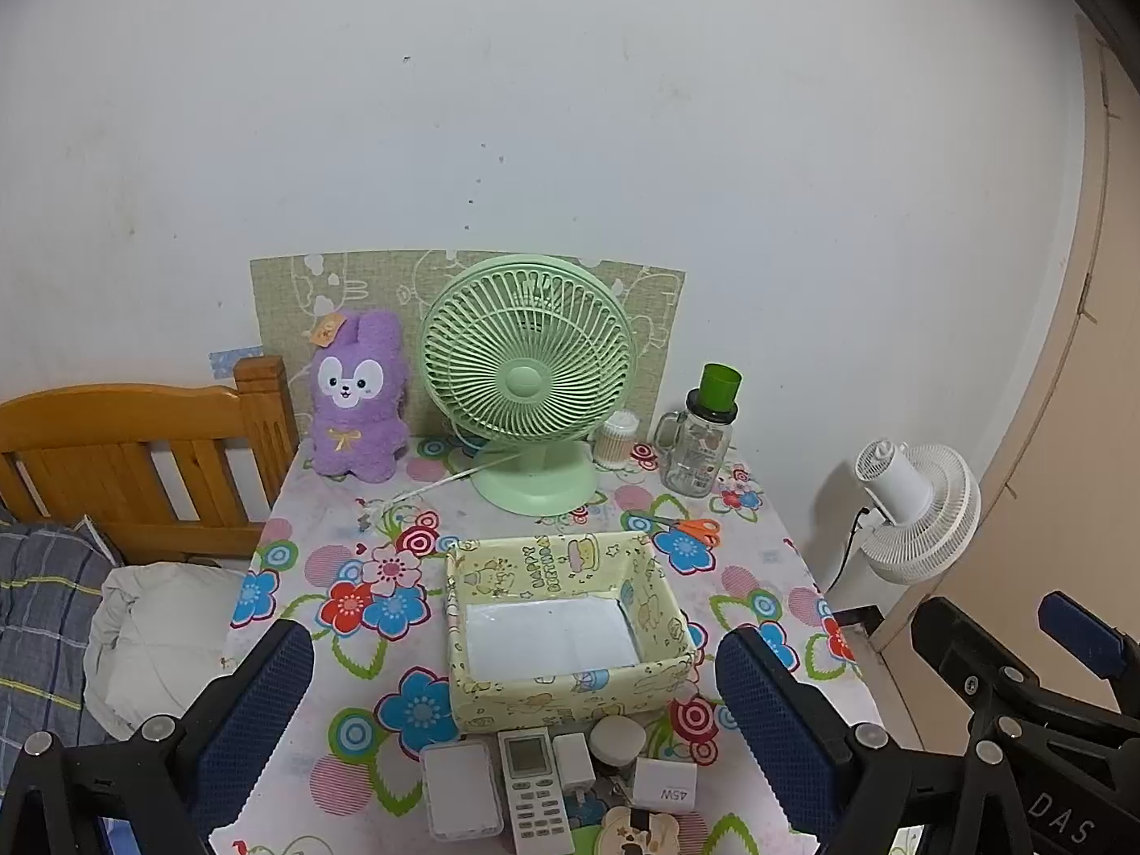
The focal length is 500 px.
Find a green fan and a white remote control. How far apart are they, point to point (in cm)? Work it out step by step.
Green fan: at (526, 343), depth ≈ 43.7 cm
White remote control: at (534, 798), depth ≈ 33.7 cm
Gap across the image ≈ 37.8 cm
Depth gap = 43.7 - 33.7 = 10.0 cm
Distance = √(gap across the image² + depth gap²) = √(37.8² + 10.0²) = 39.1 cm
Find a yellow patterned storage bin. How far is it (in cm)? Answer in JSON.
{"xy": [615, 565], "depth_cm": 49.3}
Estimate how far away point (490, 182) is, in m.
0.53
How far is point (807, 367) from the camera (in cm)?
72.3
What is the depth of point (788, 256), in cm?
59.8
